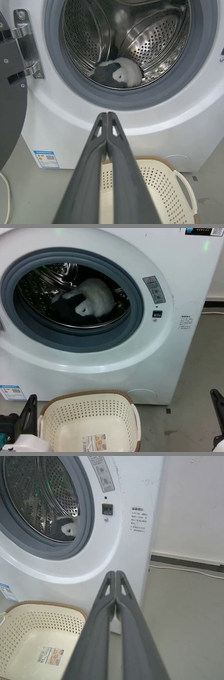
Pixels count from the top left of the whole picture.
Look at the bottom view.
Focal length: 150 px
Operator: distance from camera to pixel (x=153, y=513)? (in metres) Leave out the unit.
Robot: 0.292
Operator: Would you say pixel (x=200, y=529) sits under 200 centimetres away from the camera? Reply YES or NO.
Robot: YES
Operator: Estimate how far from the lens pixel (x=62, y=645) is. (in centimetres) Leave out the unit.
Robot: 54.7
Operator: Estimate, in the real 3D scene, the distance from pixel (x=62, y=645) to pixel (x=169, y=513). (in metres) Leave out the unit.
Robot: 0.767
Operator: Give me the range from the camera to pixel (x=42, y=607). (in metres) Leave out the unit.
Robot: 0.527
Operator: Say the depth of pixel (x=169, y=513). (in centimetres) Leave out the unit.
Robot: 77.7
